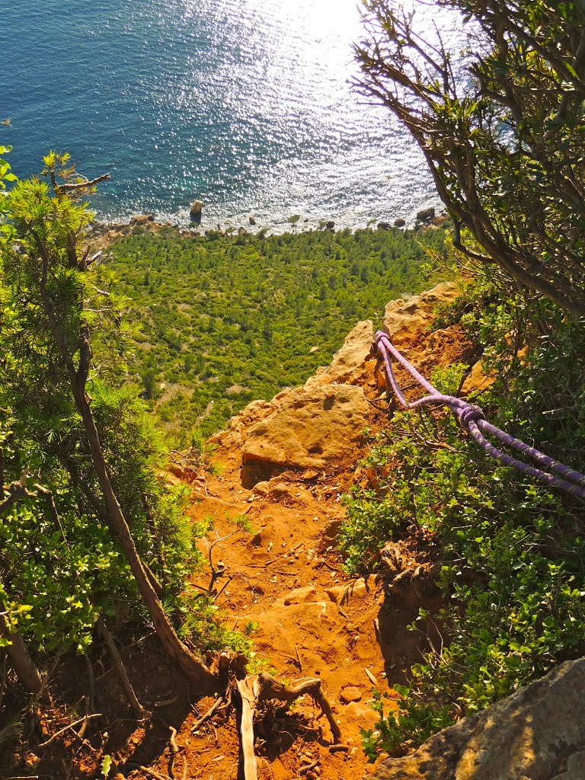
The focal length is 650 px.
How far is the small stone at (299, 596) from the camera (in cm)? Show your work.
Edges: (283, 600), (316, 591)
Real size: about 27.2 cm
Size in the image = sqrt((316 - 283)^2 + (600 - 591)^2) = 34 px
Depth = focal length * real size / size in the image = 650 * 27.2 / 34 = 520.0 cm
